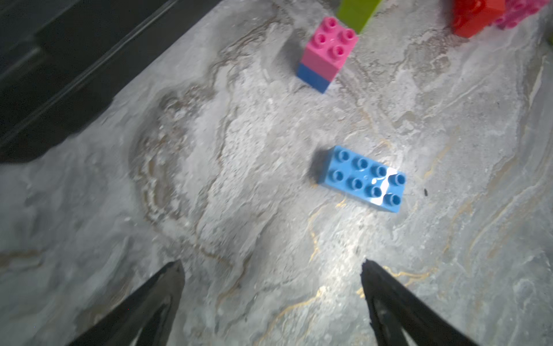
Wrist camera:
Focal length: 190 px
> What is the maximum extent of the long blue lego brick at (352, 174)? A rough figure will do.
0.07 m.
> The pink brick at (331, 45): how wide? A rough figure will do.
0.03 m or so.
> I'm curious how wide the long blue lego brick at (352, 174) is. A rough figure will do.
Approximately 0.03 m.
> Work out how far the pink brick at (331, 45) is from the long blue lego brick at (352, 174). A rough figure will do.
roughly 0.09 m
